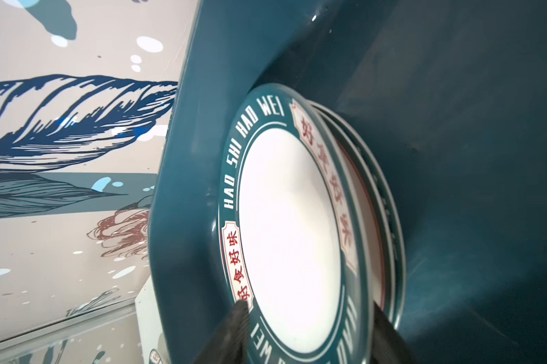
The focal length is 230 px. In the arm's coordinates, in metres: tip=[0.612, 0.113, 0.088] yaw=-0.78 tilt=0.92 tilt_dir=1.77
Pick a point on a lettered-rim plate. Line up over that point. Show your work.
Lettered-rim plate: at (289, 226)
Going straight down, the gripper lands at: (333, 293)
Gap right in the image: about -0.048 m
Gap up in the image: about 0.020 m
Image right, in the arm's axes = (cos(yaw), sin(yaw)) = (cos(-0.78), sin(-0.78)) = (0.711, -0.703)
Image up, in the arm's axes = (-sin(yaw), cos(yaw)) = (0.703, 0.711)
Move = gap right * image right + gap up * image up = -0.048 * (0.711, -0.703) + 0.020 * (0.703, 0.711) = (-0.020, 0.048) m
New position = tip + move = (0.612, 0.113) + (-0.020, 0.048) = (0.592, 0.161) m
Length of the move = sqrt((-0.020)^2 + 0.048^2) = 0.052 m
Lined up before moving (within 0.02 m)? 0.052 >= 0.02, so no
